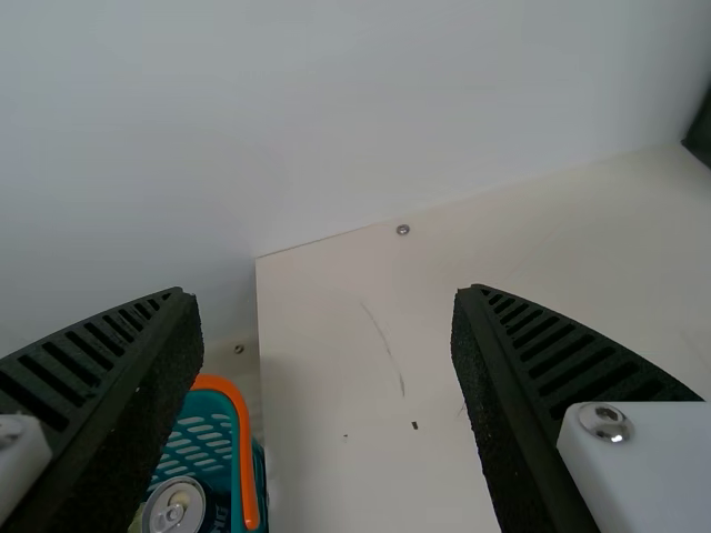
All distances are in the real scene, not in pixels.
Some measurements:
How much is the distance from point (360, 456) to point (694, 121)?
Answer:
464 mm
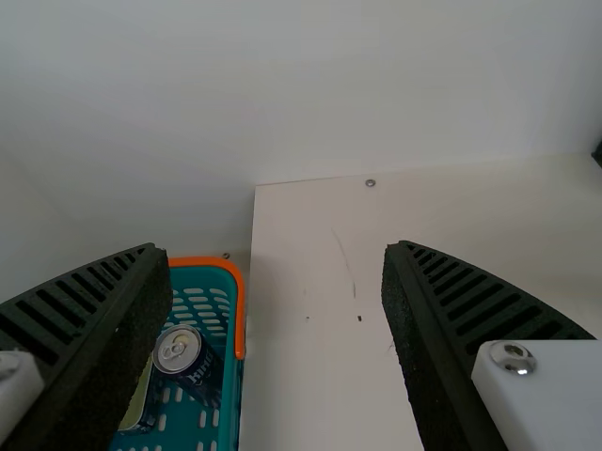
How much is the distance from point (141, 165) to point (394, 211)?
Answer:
359 mm
